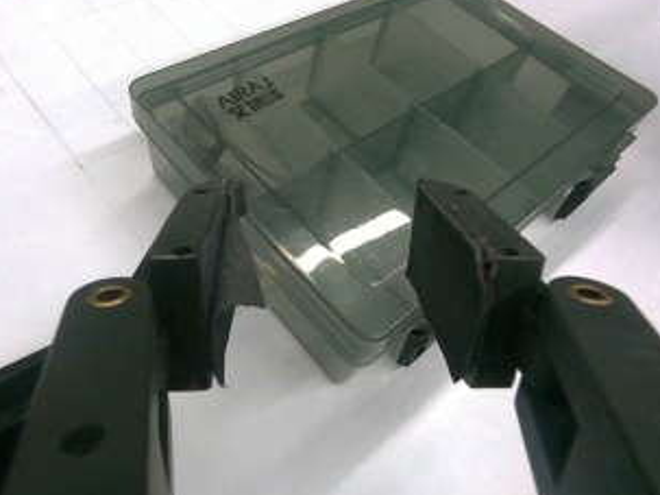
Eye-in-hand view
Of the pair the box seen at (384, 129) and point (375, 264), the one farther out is the box seen at (384, 129).
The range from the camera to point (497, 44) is 0.250 m.
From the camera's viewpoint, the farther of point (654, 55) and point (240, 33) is point (654, 55).
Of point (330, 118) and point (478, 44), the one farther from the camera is point (478, 44).
